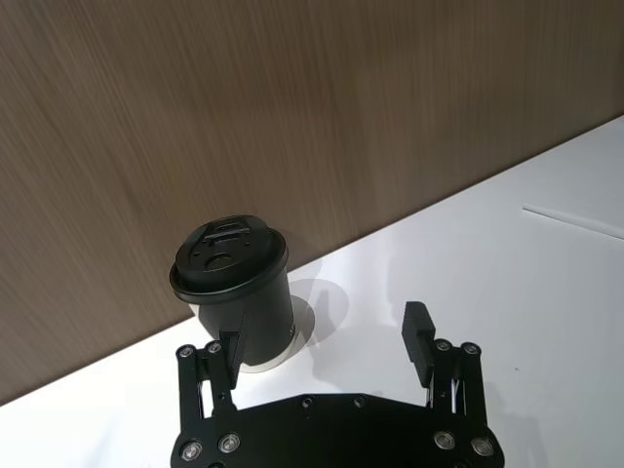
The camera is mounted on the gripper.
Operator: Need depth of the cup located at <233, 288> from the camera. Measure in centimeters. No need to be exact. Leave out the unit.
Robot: 25
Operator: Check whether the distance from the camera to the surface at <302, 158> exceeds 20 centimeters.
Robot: Yes
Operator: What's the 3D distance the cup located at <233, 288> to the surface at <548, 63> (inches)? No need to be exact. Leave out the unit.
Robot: 20
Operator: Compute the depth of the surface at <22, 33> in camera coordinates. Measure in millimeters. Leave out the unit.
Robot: 255
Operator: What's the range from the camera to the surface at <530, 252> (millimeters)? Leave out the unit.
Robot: 368
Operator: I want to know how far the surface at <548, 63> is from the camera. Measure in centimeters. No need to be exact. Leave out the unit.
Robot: 49
